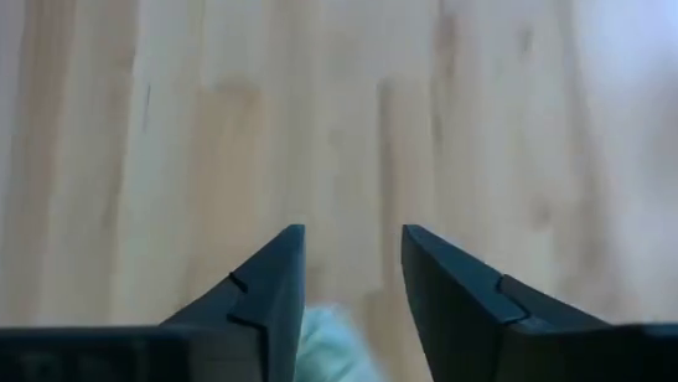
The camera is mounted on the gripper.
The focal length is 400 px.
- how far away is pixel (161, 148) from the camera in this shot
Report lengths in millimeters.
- Roughly 270 mm from the viewpoint.
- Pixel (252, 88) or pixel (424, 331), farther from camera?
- That would be pixel (252, 88).
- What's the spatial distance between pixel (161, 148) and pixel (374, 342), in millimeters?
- ~196 mm
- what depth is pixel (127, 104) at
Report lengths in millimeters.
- Pixel (127, 104) sits about 270 mm away.
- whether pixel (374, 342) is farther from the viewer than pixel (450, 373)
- yes
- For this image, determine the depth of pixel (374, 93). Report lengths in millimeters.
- About 303 mm from the camera.
